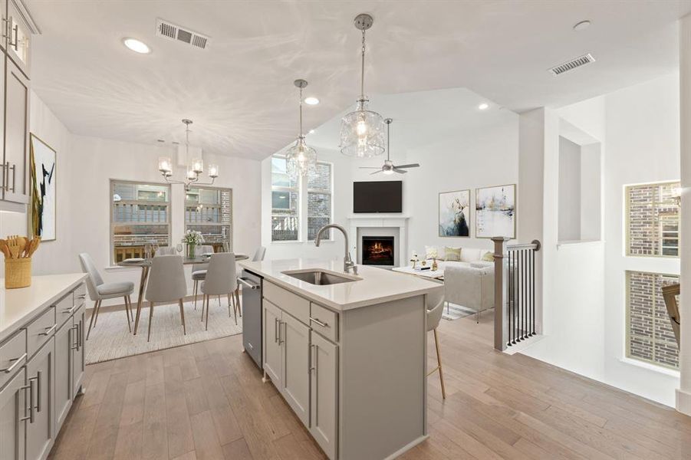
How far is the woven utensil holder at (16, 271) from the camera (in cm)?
174.7
